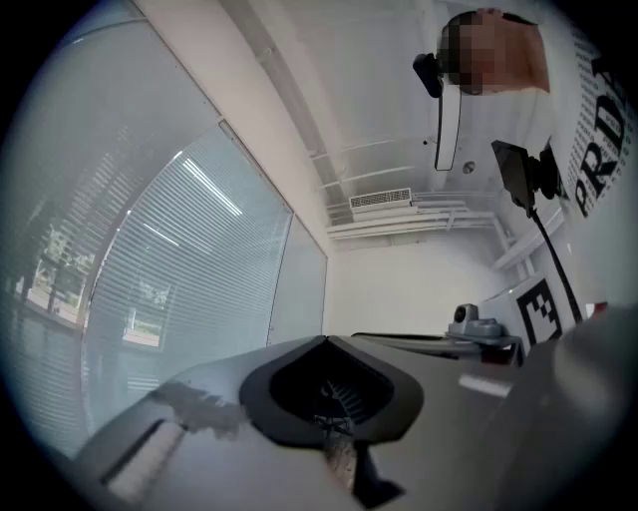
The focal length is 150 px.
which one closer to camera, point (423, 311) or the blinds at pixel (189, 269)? The blinds at pixel (189, 269)
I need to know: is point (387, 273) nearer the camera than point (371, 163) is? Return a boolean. False
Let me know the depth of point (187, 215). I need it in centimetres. 54 cm
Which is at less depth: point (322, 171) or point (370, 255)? Point (322, 171)
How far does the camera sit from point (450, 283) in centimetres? 211 cm
